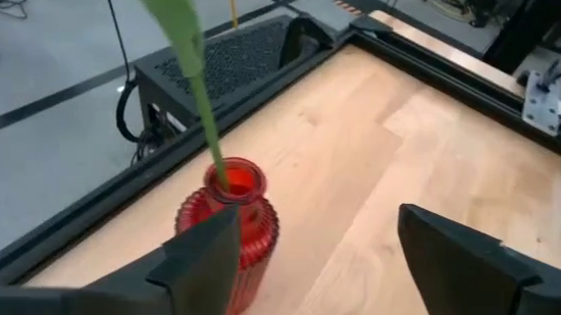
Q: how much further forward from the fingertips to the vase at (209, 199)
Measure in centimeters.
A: 4.6
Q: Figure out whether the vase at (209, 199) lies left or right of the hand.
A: left
